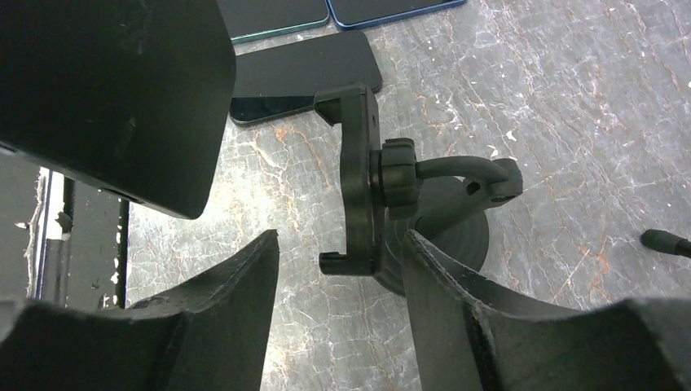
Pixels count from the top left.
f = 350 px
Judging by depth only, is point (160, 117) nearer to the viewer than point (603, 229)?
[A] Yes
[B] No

[A] Yes

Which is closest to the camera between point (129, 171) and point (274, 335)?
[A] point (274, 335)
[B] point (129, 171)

[B] point (129, 171)

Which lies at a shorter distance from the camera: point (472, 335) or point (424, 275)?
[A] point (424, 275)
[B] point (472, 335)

[B] point (472, 335)

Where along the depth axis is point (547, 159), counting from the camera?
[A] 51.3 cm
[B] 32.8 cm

[B] 32.8 cm

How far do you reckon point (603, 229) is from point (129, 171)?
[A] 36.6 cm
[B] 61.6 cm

[A] 36.6 cm

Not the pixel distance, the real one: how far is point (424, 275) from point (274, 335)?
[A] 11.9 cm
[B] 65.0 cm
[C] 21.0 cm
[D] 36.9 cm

[C] 21.0 cm

